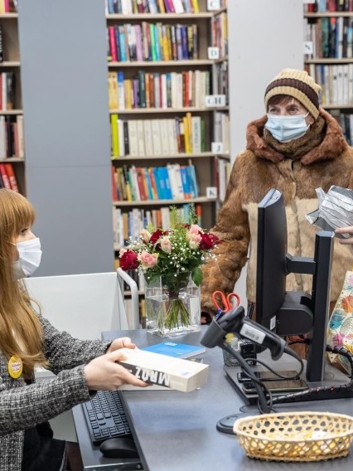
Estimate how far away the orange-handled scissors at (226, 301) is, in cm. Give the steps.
Edge pixels: (211, 300), (241, 300)
Actual span across the view ≈ 9.7 cm
Apparent span = 241 − 211 = 30 px
Focal length ≈ 830 px
Depth = focal length × actual span ÷ apparent span = 830 × 9.7 ÷ 30 = 268.4 cm
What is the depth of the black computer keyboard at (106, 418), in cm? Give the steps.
Edge pixels: (98, 392), (112, 438)
Actual span across the view ≈ 13.8 cm
Apparent span = √((112 − 98)² + (438 − 392)²) = 48 px
Depth = focal length × actual span ÷ apparent span = 830 × 13.8 ÷ 48 = 238.6 cm
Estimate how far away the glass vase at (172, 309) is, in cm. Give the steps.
Edge pixels: (173, 278), (173, 336)
Actual span across the view ≈ 18.6 cm
Apparent span = 336 − 278 = 58 px
Depth = focal length × actual span ÷ apparent span = 830 × 18.6 ÷ 58 = 266.2 cm
